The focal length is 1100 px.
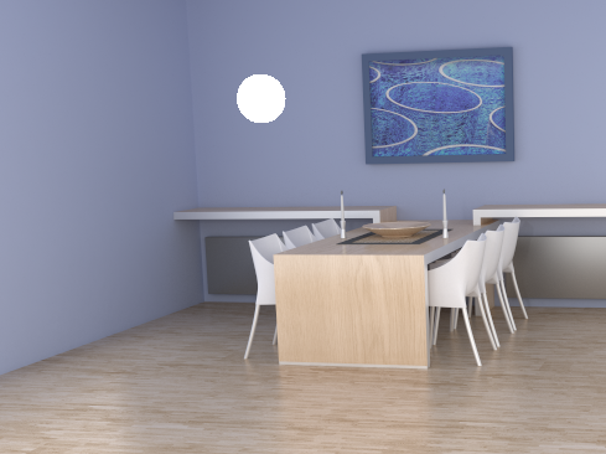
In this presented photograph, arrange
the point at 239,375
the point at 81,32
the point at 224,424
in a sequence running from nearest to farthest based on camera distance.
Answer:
the point at 224,424 → the point at 239,375 → the point at 81,32

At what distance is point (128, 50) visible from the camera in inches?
348

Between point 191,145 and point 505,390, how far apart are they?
4.50 meters

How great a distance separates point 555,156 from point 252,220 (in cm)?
271

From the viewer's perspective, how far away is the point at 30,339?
25.0 feet

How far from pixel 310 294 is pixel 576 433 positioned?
2305 mm

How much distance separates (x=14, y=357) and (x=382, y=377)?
250 cm

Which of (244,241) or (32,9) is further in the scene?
(244,241)

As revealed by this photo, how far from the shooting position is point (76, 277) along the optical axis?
812 centimetres

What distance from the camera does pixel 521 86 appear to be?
873 cm

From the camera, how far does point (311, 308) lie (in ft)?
23.1

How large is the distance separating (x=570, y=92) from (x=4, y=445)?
16.8 ft

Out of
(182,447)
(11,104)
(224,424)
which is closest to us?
(182,447)

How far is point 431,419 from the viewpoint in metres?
5.62

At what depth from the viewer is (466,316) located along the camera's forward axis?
683 cm

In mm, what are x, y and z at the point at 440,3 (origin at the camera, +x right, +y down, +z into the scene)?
(1112, -1804, 8907)

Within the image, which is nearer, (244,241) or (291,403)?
(291,403)

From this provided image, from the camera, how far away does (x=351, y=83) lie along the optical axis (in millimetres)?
9259

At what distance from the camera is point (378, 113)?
29.9 ft

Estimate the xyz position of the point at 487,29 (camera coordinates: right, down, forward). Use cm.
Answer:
(148, -158, 878)

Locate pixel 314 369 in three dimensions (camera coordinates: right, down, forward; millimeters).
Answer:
(70, 901, 6981)

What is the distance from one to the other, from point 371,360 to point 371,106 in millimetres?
2875

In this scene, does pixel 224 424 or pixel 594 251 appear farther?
pixel 594 251
